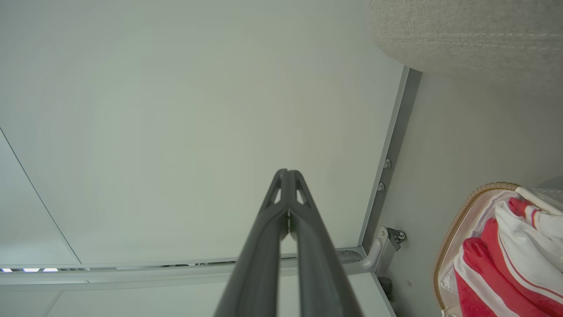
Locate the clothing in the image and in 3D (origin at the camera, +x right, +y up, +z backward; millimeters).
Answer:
(505, 264), at (310, -148, -280)

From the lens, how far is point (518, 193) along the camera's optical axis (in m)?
0.29

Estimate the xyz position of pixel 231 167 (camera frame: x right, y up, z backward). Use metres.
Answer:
(-0.166, -0.034, -0.712)

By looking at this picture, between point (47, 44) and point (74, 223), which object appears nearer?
point (47, 44)

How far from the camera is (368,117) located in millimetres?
678

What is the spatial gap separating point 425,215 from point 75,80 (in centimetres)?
105.3

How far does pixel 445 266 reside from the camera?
1.348ft

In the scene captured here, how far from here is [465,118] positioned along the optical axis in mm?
505

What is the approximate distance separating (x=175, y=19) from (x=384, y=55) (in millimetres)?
556

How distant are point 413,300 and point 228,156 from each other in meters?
0.78

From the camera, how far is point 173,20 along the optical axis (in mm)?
518

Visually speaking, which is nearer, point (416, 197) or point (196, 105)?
point (196, 105)

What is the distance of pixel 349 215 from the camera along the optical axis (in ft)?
2.82

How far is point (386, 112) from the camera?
2.219 feet

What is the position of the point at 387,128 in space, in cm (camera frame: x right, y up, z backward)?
(34.8, 9.5, -70.1)

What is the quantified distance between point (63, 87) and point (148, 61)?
0.796 feet

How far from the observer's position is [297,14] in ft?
1.76
